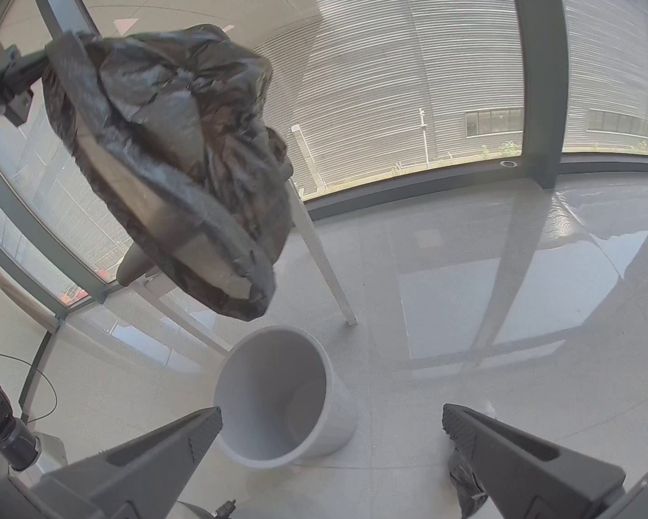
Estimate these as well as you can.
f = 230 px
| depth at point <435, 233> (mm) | 741 |
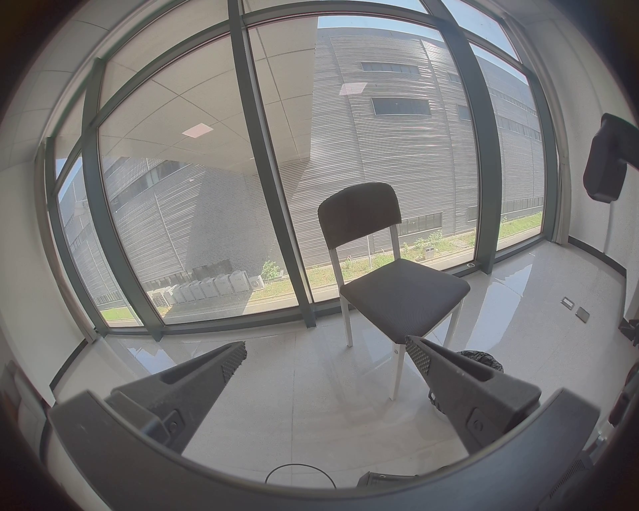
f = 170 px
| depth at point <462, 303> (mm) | 528 |
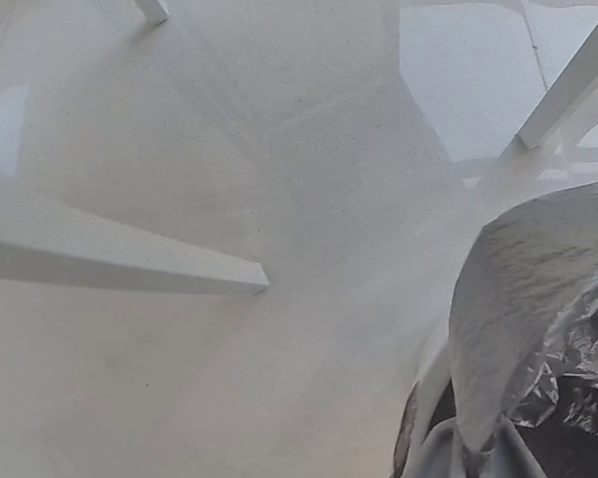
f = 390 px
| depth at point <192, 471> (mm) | 399 |
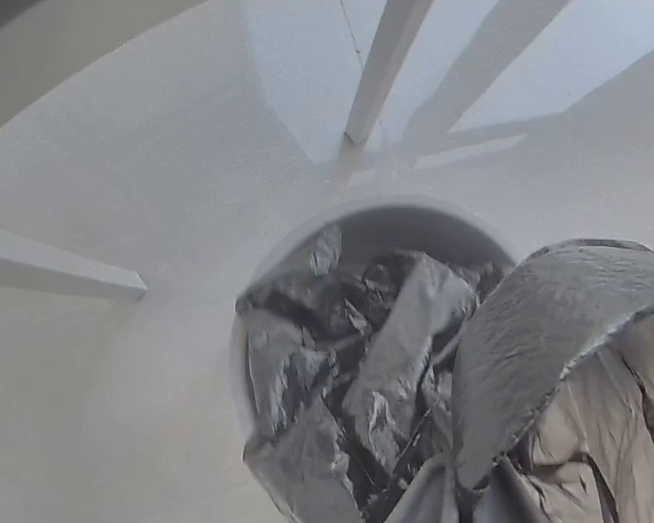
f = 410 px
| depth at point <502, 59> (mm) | 566 |
